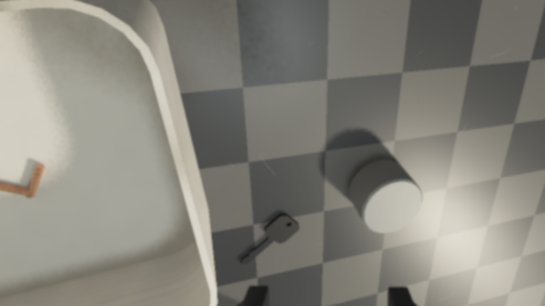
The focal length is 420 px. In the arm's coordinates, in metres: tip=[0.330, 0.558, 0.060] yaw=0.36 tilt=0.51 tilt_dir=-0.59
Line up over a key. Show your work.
Key: pixel (274, 233)
Spot straight below the gripper: (262, 128)
Offset right in the image ≈ 0.002 m
Offset up in the image ≈ -0.082 m
Image right, in the arm's axes = (cos(yaw), sin(yaw)) = (cos(0.36), sin(0.36)) = (0.936, 0.352)
Image up, in the arm's axes = (-sin(yaw), cos(yaw)) = (-0.352, 0.936)
Move = offset right × image right + offset up × image up = 0.002 × (0.936, 0.352) + (-0.082) × (-0.352, 0.936) = (0.031, -0.076) m
Goal = tip + move = (0.330, 0.558) + (0.031, -0.076) = (0.361, 0.482) m
Distance to move = √(0.031² + (-0.076)²) = 0.082 m
Lined up before the move (within 0.02 m)? 0.082 ≥ 0.02, so no
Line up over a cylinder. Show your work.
Cylinder: pixel (385, 196)
Spot straight below the gripper: (262, 128)
Offset right in the image ≈ 0.074 m
Offset up in the image ≈ -0.048 m
Image right, in the arm's axes = (cos(yaw), sin(yaw)) = (cos(0.36), sin(0.36)) = (0.936, 0.352)
Image up, in the arm's axes = (-sin(yaw), cos(yaw)) = (-0.352, 0.936)
Move = offset right × image right + offset up × image up = 0.074 × (0.936, 0.352) + (-0.048) × (-0.352, 0.936) = (0.086, -0.019) m
Goal = tip + move = (0.330, 0.558) + (0.086, -0.019) = (0.416, 0.539) m
Distance to move = √(0.086² + (-0.019)²) = 0.088 m
Lined up before the move (within 0.02 m)? 0.088 ≥ 0.02, so no
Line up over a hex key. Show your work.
Hex key: pixel (17, 189)
Spot straight below the gripper: (262, 128)
Offset right in the image ≈ -0.131 m
Offset up in the image ≈ -0.011 m
Image right, in the arm's axes = (cos(yaw), sin(yaw)) = (cos(0.36), sin(0.36)) = (0.936, 0.352)
Image up, in the arm's axes = (-sin(yaw), cos(yaw)) = (-0.352, 0.936)
Move = offset right × image right + offset up × image up = -0.131 × (0.936, 0.352) + (-0.011) × (-0.352, 0.936) = (-0.119, -0.056) m
Goal = tip + move = (0.330, 0.558) + (-0.119, -0.056) = (0.211, 0.502) m
Distance to move = √((-0.119)² + (-0.056)²) = 0.132 m
Lined up before the move (within 0.02 m)? 0.132 ≥ 0.02, so no
